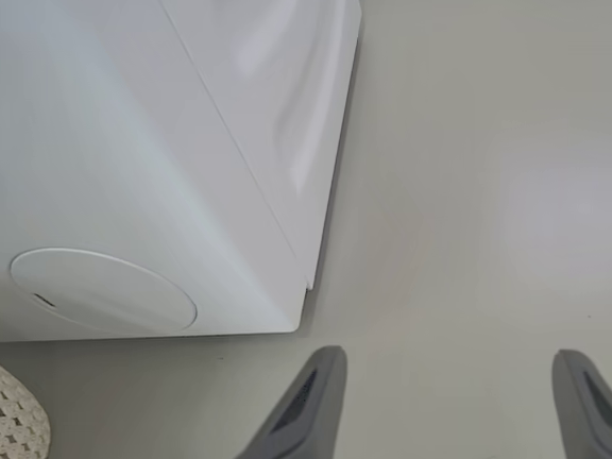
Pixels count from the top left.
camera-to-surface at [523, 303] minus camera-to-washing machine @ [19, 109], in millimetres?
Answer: 109
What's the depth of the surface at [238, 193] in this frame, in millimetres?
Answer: 294
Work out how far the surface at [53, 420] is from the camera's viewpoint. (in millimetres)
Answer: 407
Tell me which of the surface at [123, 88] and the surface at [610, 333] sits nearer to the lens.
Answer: surface at [123, 88]
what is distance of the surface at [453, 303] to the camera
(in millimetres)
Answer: 363
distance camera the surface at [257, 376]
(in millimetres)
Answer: 376
